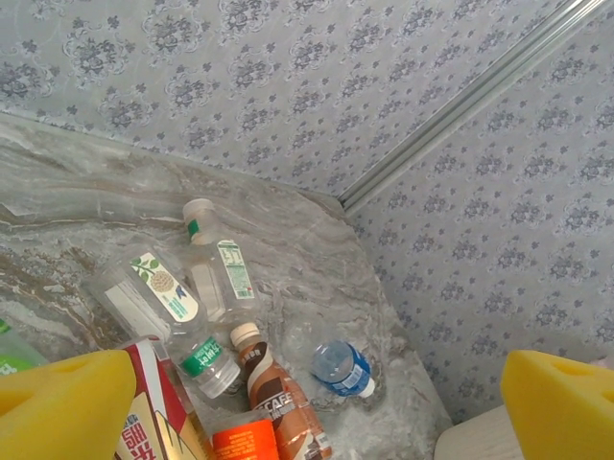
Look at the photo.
> For the fingertips to meet the brown coffee bottle located at (273, 403), what sideways, vertical and forward/back shift is required? A rough figure will do. Spell it out.
Left by four centimetres, down by twenty-five centimetres, forward by twenty centimetres
> How far away along the pointing direction is the blue-labelled bottle located at (344, 368) from the gripper fingertips? A rough figure will do. Spell it out.
Twenty-eight centimetres
> How far do I need to slide sideways to line up with the blue-labelled bottle located at (344, 368)? A rough figure will do. Spell it out.
Right by four centimetres
